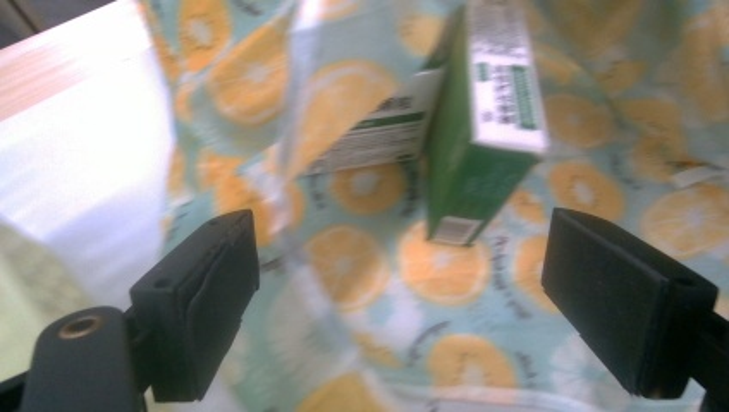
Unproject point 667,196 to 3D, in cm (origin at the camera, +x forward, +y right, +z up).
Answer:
(24.3, 19.9, 0.6)

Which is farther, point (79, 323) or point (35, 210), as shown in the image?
point (35, 210)

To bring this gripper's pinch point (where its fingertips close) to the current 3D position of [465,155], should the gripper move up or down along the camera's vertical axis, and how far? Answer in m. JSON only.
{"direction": "up", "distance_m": 0.028}

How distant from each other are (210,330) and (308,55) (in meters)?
0.112

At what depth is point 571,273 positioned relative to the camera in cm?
8.8

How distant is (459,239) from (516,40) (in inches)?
4.06

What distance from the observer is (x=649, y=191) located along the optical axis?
24.4 centimetres

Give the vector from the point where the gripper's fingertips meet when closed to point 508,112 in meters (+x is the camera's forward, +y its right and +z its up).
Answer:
(0.033, 0.047, 0.045)

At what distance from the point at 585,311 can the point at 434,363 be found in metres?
0.116

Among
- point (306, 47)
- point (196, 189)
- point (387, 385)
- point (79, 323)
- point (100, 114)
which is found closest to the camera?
point (79, 323)

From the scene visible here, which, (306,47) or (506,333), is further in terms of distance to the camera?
(506,333)

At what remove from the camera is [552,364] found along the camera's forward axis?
188mm

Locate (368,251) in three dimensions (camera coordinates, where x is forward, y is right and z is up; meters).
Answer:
(0.210, 0.002, -0.025)

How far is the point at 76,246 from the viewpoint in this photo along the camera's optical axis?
20.3cm

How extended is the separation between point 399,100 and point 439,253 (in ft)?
0.286

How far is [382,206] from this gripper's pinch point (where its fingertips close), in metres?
0.110

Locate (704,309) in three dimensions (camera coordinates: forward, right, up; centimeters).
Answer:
(6.3, 5.8, -1.8)

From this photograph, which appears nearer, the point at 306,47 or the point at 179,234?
the point at 306,47

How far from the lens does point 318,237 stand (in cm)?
21.3

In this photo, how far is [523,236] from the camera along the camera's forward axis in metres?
0.220

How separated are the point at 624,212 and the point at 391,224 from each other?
0.151 metres

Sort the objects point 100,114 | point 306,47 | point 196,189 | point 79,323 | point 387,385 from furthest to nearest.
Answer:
point 100,114 > point 196,189 > point 387,385 > point 306,47 > point 79,323

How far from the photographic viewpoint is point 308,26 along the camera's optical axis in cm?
14.1

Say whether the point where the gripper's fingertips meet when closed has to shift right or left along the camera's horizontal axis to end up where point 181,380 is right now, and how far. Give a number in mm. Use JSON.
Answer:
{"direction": "left", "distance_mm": 43}

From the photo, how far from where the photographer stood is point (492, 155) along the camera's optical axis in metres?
0.144

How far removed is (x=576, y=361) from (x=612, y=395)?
0.070 ft

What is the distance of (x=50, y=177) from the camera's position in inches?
8.74
